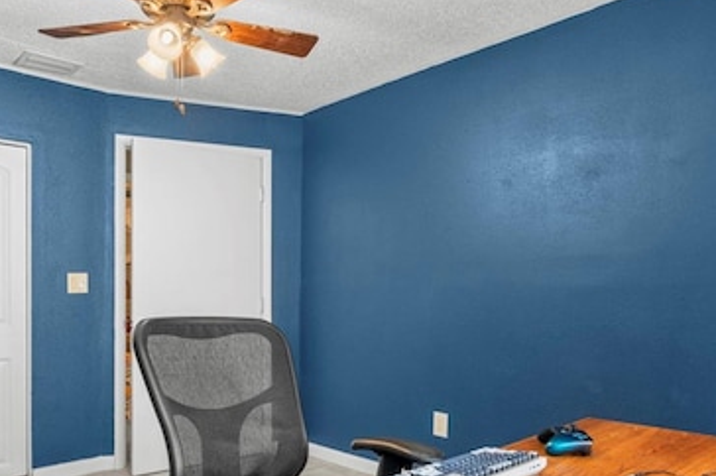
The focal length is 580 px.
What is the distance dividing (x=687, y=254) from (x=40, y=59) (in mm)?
3354

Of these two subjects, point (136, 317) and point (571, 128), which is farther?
point (136, 317)

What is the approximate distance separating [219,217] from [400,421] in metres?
1.83

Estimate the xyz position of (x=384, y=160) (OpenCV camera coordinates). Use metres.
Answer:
(0.15, -0.47, 3.77)

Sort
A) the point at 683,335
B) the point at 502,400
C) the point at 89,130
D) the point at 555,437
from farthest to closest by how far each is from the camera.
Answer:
the point at 89,130 > the point at 502,400 > the point at 683,335 > the point at 555,437

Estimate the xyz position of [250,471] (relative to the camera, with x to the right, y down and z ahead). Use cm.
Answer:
(-32, 69, 161)

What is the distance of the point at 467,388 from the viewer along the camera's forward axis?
3.20 meters

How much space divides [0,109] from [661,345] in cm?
362

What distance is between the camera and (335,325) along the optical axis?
3987mm

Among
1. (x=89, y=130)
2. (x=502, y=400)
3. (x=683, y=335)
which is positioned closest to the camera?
(x=683, y=335)

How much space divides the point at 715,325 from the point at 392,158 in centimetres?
194

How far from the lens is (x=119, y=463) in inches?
138

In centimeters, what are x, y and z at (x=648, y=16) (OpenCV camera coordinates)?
(121, -92, 276)

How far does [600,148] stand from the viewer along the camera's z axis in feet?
9.34

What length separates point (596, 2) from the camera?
9.43 ft

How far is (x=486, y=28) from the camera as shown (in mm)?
3070

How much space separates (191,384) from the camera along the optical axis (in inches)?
61.5

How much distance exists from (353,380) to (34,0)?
9.07 ft

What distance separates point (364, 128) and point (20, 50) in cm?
206

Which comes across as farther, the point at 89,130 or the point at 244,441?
the point at 89,130

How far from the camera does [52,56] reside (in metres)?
3.13

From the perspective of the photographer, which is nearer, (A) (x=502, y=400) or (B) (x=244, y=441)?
(B) (x=244, y=441)

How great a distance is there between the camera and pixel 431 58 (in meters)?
3.44
